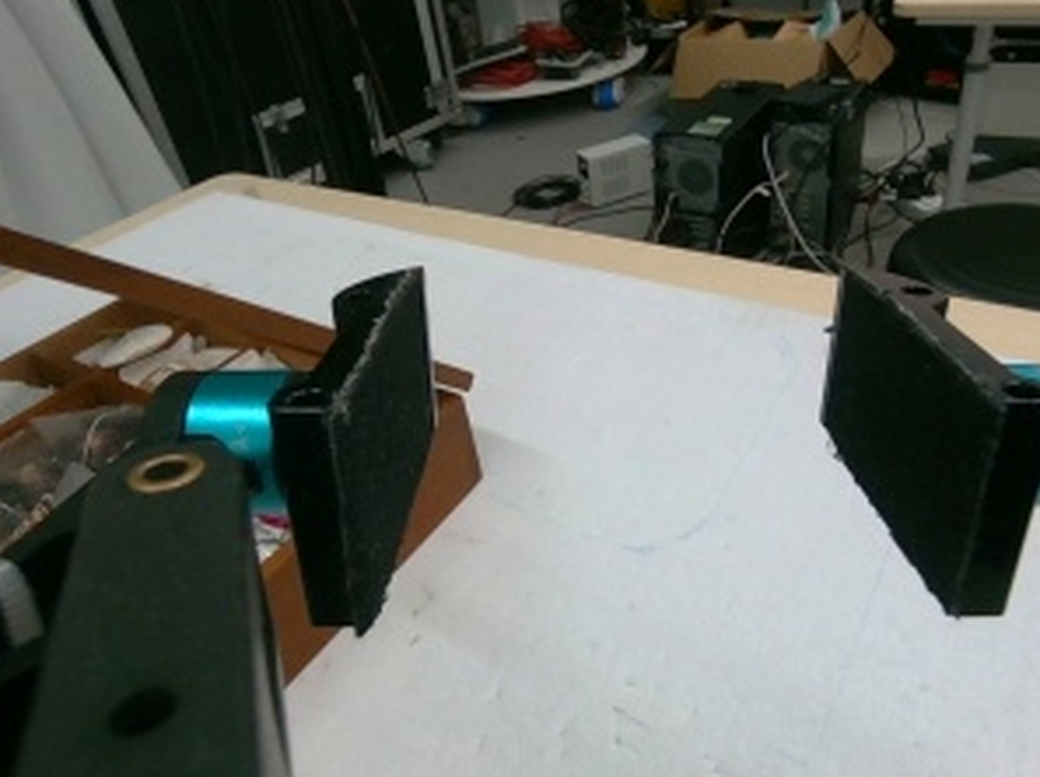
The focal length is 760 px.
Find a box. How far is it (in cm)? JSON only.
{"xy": [747, 43], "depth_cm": 245.2}
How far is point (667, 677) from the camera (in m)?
0.272
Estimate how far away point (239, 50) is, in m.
1.862
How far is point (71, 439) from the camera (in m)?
0.351
